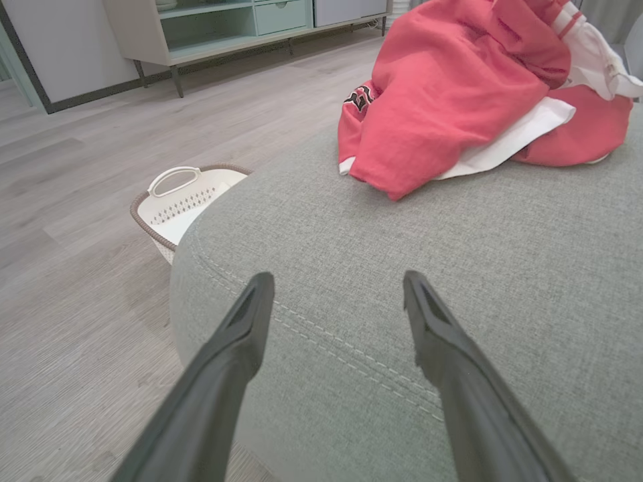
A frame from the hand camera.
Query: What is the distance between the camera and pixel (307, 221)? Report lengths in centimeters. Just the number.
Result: 22.4
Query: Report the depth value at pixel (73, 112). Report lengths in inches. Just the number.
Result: 79.1
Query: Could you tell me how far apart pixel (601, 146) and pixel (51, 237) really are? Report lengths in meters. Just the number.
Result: 1.403
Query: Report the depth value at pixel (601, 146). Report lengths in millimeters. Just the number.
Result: 217
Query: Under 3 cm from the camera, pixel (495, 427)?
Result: no
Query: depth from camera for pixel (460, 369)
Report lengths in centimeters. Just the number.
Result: 6.9
